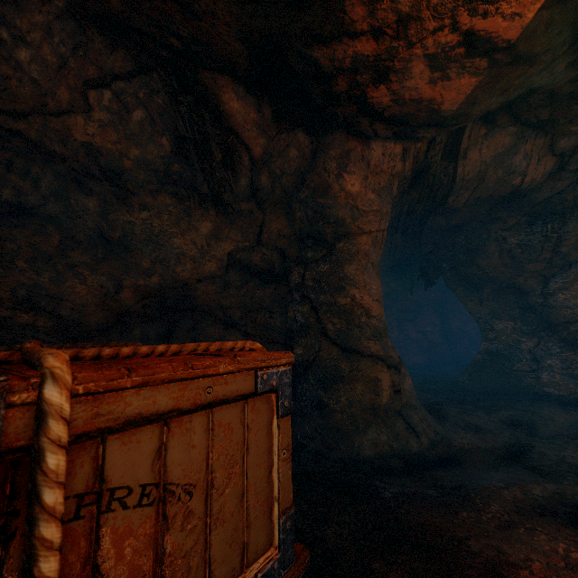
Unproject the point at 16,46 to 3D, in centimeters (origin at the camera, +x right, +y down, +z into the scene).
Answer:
(-278, -248, 295)

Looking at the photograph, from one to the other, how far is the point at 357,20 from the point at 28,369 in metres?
3.71

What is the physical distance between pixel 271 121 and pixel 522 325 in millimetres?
8531

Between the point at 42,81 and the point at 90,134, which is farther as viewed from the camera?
the point at 90,134

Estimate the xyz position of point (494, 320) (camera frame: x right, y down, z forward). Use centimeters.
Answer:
(629, 95, 884)

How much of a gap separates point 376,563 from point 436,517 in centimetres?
88

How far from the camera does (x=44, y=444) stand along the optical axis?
1.84ft

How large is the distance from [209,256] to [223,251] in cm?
27

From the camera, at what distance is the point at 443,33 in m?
2.91

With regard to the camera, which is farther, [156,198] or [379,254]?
[379,254]

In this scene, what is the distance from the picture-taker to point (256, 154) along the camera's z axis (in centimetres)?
436

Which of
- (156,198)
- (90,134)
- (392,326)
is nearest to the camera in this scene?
(90,134)

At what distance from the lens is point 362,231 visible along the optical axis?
4.88 m

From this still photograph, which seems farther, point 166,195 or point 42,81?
point 166,195

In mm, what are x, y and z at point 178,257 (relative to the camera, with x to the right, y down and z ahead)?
(-1711, -482, 4469)

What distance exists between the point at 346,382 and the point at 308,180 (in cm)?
341

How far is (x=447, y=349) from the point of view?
14.5 metres

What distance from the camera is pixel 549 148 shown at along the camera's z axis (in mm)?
5336

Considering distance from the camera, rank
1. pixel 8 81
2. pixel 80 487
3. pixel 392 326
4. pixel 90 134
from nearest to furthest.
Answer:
pixel 80 487 → pixel 8 81 → pixel 90 134 → pixel 392 326

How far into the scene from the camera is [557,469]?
3.78 metres

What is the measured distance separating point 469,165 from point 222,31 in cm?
469

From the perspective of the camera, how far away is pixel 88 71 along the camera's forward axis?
336 cm

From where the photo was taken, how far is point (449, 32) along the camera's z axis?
289 centimetres
